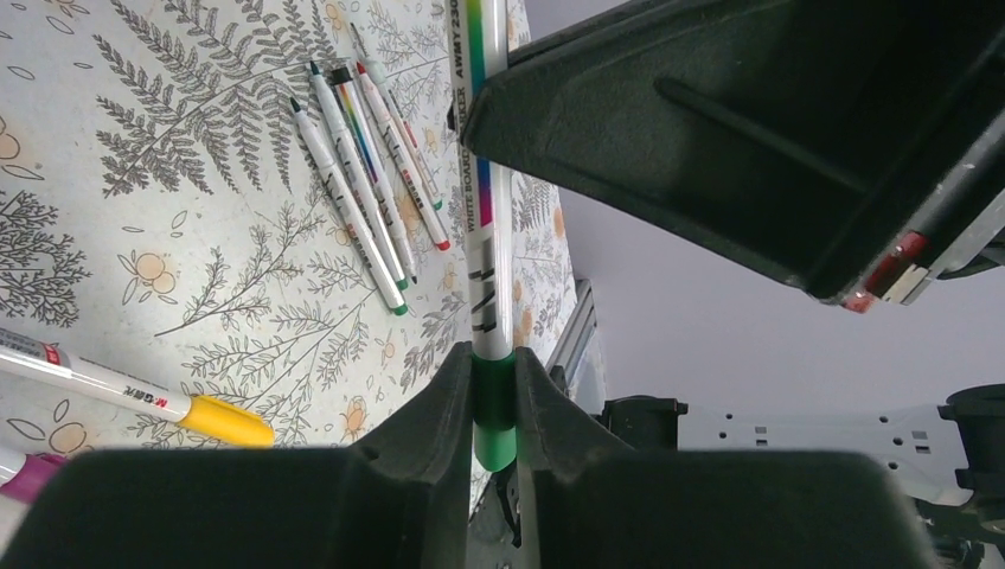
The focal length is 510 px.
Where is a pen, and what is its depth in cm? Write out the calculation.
Pixel: (337, 184)
Opposite edges: (296, 102), (399, 314)
Span in the image = √((399 - 296)² + (314 - 102)²) = 236 px
Real span ≈ 13.1 cm
Distance = focal length × real span / span in the image = 510 × 13.1 / 236 = 28.3 cm
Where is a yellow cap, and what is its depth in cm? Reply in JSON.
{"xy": [215, 417], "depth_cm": 19.4}
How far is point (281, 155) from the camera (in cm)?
24.3
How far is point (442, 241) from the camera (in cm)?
36.7
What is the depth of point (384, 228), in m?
0.295
